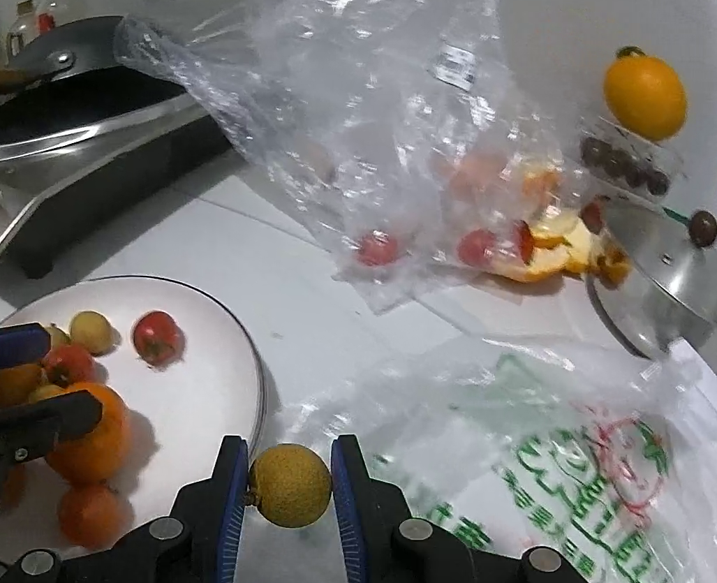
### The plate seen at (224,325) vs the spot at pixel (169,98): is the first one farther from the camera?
No.

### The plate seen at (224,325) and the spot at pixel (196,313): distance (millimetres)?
Approximately 21 mm.

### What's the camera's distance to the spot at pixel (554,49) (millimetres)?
Approximately 428 mm.

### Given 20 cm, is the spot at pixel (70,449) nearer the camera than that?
Yes.

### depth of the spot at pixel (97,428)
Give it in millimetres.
Approximately 136 mm.

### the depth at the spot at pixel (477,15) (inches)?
Approximately 9.9 in.

